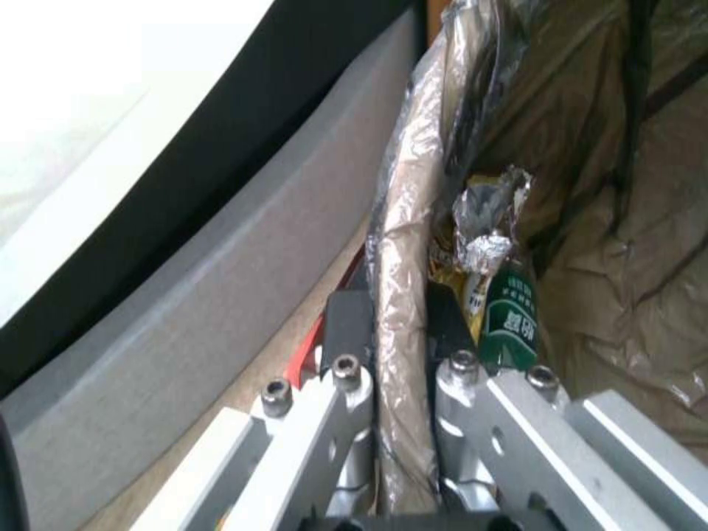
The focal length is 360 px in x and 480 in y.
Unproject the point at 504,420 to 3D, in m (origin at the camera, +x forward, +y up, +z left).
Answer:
(0.076, -0.024, -0.032)

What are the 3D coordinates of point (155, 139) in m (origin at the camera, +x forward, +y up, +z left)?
(0.288, 0.077, 0.160)

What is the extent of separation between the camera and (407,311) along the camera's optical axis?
0.317 ft

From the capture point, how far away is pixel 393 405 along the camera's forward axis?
0.091m

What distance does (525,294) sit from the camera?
0.226m

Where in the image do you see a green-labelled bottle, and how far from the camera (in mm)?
(509, 321), 217 mm

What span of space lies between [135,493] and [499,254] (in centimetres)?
60.9

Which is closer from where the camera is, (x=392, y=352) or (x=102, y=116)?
(x=392, y=352)

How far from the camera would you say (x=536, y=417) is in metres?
0.072

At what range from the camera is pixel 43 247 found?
0.260 meters

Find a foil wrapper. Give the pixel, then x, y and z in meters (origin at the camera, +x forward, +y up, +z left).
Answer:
[483, 222], at (0.180, 0.017, -0.065)

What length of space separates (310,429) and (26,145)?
0.919ft

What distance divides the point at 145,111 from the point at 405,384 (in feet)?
0.903

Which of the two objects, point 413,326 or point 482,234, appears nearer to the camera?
point 413,326

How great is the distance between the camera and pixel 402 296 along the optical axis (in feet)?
0.321

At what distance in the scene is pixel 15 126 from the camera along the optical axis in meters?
0.237

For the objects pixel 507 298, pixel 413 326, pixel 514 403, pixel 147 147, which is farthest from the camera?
pixel 147 147

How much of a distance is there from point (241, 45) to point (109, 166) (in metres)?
0.129

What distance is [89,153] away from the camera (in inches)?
10.06
